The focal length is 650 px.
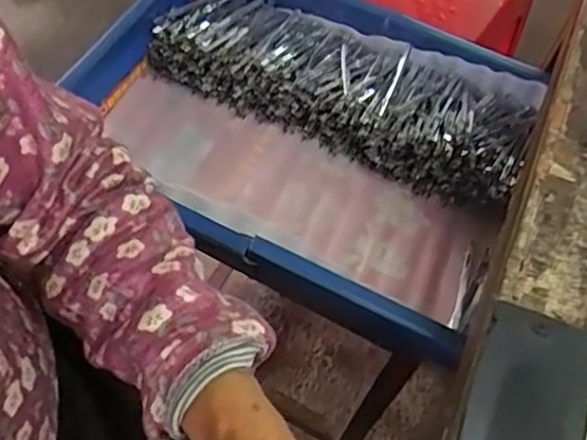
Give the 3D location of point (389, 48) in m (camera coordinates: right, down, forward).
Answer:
(0.096, -0.172, 0.641)

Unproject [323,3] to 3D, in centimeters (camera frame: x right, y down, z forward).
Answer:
(3.0, -21.8, 64.8)

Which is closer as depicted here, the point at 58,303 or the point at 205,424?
the point at 205,424

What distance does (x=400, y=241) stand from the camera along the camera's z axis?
1.837 ft

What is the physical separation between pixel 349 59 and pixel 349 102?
7.3 cm

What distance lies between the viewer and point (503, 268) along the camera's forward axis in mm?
363

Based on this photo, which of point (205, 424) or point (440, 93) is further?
point (440, 93)

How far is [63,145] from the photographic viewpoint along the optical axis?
264 mm

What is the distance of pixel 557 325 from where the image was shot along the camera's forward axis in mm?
335

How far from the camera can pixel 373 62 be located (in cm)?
63.2

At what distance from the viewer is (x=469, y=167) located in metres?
0.560

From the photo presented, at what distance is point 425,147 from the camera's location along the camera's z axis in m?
0.565

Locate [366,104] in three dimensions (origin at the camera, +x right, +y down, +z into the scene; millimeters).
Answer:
(66, -105, 582)

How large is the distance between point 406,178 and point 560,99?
176 millimetres

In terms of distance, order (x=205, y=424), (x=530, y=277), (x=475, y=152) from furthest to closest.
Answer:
(x=475, y=152)
(x=530, y=277)
(x=205, y=424)

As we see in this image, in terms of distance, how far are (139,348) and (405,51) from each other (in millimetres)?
471

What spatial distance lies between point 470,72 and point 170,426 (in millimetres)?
477

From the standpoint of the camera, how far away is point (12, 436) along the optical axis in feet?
0.941

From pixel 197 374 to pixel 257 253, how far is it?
0.787ft

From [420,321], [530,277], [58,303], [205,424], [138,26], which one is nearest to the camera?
[205,424]

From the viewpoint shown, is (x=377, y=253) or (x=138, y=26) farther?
(x=138, y=26)

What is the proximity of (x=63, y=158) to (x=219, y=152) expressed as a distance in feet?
1.157

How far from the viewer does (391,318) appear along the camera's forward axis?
1.493 ft
